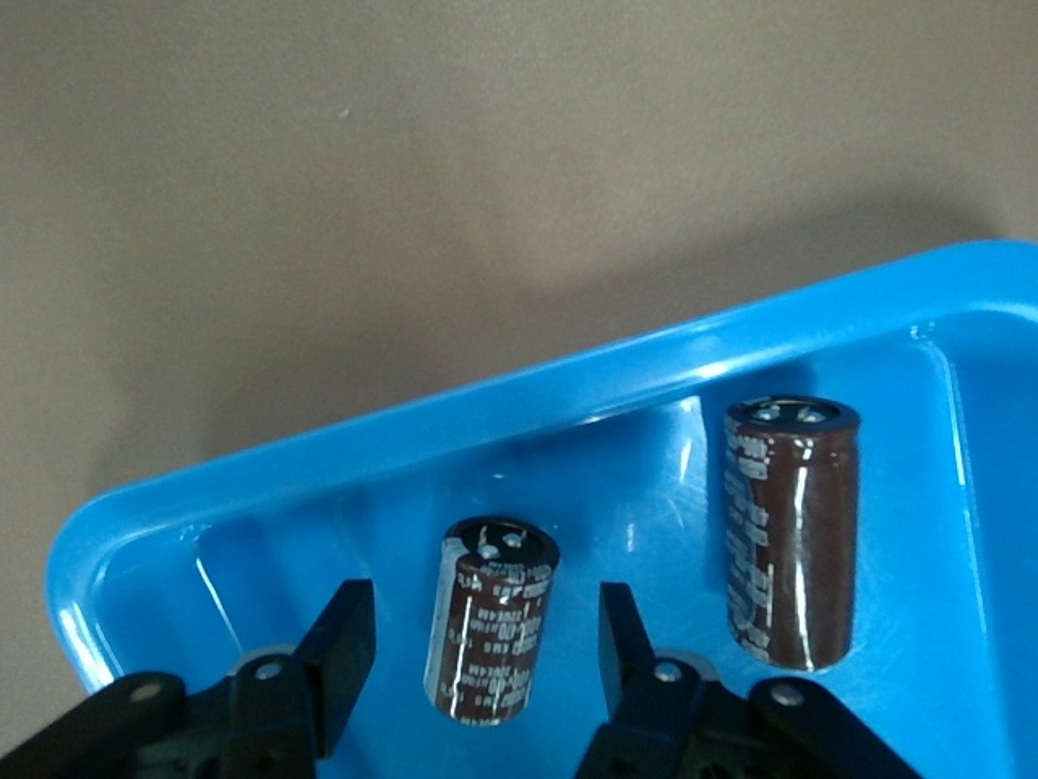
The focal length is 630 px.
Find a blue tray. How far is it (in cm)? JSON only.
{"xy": [206, 563], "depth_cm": 18.4}
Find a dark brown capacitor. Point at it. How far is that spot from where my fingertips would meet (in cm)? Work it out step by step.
Where the fingertips would meet: pixel (484, 634), depth ~ 16.4 cm
Dark brown capacitor: pixel (790, 458), depth ~ 14.0 cm
Ahead = object depth - fingertip depth = 14.0 - 16.4 = -2.4 cm
Right of the fingertips ~ 7.0 cm
Down from the fingertips ~ -4.8 cm
Distance = sqrt(ahead**2 + right**2 + down**2) = sqrt((-2.4)**2 + 7.0**2 + (-4.8)**2) = 8.8 cm
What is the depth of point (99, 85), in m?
0.156
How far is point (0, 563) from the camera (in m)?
0.198
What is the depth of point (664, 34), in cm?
14.4
